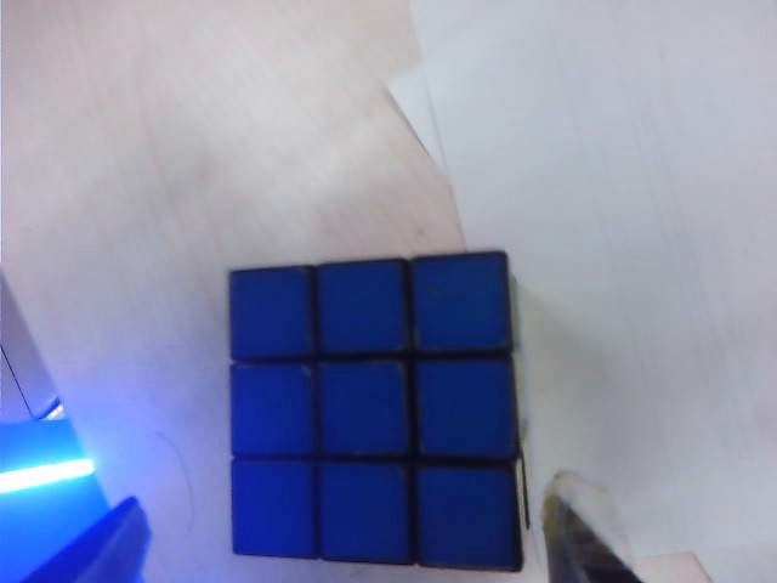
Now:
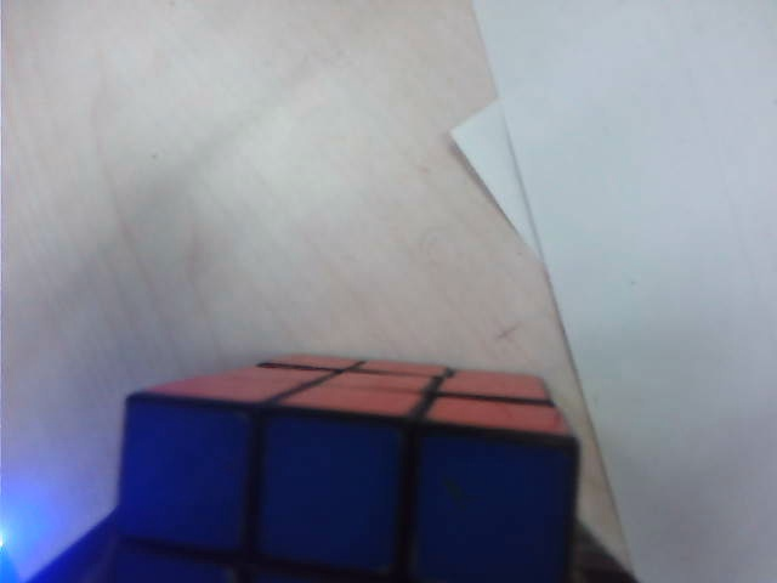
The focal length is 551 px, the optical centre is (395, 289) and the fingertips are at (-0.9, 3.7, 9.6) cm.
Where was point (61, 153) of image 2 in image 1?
[112, 102]
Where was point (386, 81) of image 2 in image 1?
[343, 49]
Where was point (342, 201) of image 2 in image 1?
[311, 136]
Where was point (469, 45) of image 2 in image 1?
[402, 22]
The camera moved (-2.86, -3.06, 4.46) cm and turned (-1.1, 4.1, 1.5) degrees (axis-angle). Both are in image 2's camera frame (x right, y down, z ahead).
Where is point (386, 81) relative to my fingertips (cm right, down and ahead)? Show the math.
Match in image 1: (343, 49)
Lens distortion: small
Corrected for the turn = (343, 49) rotated by (1.1, -4.1, -1.5) degrees = (296, 36)
Disparity in x = 296 - 386 = -90 px
Pixels from centre = 296 - 395 = -99 px
Depth = (focal length * move right - pixels from centre * move ahead) / disparity = (551 * (-2.86) - (-99) * 4.46) / (-90) = (-1575.86 - (-441.54)) / (-90) = -1134.32 / (-90) = 12.6 cm
Right of the camera = (x - centre x) * depth / focal length = (386 - 395) * 12.6 / 551 = -0.2 cm
Down from the camera = (y - centre y) * depth / focal length = (81 - 289) * 12.6 / 551 = -4.8 cm
Offset = (right, down, depth) - fingertips = (-0.2, -4.8, 12.6) - (-0.9, 3.7, 9.6) = (0.7, -8.5, 3.0) cm
Between the fingers? no
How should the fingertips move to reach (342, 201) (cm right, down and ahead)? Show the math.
Match in image 1: (311, 136)
Lens distortion: small
Corrected for the turn = (311, 136) rotated by (1.1, -4.1, -1.5) degrees = (265, 125)
Disparity in x = 265 - 342 = -77 px
Pixels from centre = 265 - 395 = -130 px
Depth = (focal length * move right - pixels from centre * move ahead) / disparity = (551 * (-2.86) - (-130) * 4.46) / (-77) = (-1575.86 - (-579.8)) / (-77) = -996.06 / (-77) = 12.9 cm
Right of the camera = (x - centre x) * depth / focal length = (342 - 395) * 12.9 / 551 = -1.2 cm
Down from the camera = (y - centre y) * depth / focal length = (201 - 289) * 12.9 / 551 = -2.1 cm
Offset = (right, down, depth) - fingertips = (-1.2, -2.1, 12.9) - (-0.9, 3.7, 9.6) = (-0.3, -5.8, 3.3) cm
Between the fingers? no
